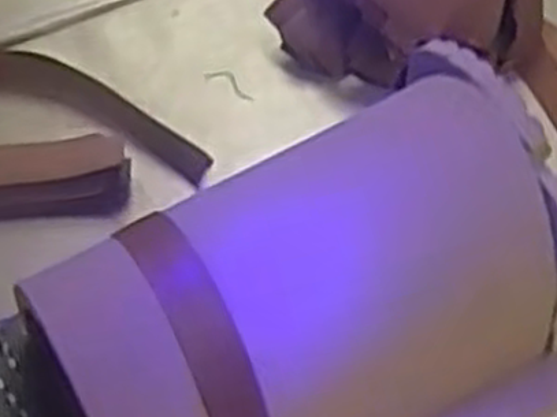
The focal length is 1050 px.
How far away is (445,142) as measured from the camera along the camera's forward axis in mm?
399

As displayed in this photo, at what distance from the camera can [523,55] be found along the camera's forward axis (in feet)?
1.769

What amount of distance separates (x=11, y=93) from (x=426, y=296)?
253mm

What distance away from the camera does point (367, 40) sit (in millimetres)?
521

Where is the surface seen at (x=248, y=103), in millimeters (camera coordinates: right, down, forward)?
(-16, -54, 535)

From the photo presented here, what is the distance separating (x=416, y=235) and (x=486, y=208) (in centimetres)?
2.8

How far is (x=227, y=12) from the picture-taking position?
0.566 m

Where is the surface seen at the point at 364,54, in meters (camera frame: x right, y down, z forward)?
(0.043, -0.078, 0.527)

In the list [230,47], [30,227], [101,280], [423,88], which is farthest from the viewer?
[230,47]

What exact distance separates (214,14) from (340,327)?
0.235 metres

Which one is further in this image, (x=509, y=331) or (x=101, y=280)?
(x=509, y=331)

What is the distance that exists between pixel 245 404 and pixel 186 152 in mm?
160

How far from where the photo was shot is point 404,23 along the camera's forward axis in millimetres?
505

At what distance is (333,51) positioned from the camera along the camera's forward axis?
1.761ft

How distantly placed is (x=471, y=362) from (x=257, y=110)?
179mm

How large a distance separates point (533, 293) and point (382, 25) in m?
0.159

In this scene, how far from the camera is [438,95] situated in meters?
0.413

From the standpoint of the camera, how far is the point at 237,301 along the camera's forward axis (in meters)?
0.382

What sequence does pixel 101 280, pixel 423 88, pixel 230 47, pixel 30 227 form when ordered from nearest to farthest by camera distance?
pixel 101 280
pixel 423 88
pixel 30 227
pixel 230 47

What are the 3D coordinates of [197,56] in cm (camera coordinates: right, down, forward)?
(-4.3, -8.0, 55.0)

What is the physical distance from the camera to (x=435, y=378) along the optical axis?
0.423 meters

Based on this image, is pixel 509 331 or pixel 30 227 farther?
pixel 30 227

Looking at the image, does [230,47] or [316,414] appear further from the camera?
[230,47]
